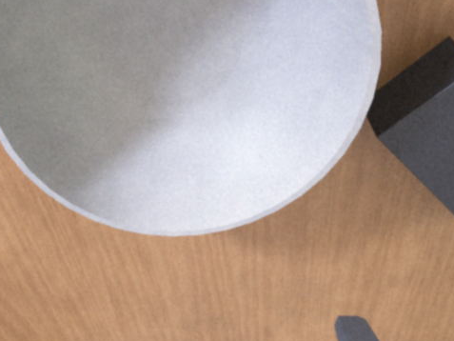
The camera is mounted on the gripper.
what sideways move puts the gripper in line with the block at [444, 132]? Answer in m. right 0.118 m
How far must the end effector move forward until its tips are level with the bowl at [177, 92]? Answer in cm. 12.7 cm
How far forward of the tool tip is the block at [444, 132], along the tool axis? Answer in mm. 101 mm
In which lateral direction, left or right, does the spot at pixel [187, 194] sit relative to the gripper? right
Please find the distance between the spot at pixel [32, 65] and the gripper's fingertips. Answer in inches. 4.8 in
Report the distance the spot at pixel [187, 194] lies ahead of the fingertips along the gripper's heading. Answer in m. 0.103 m
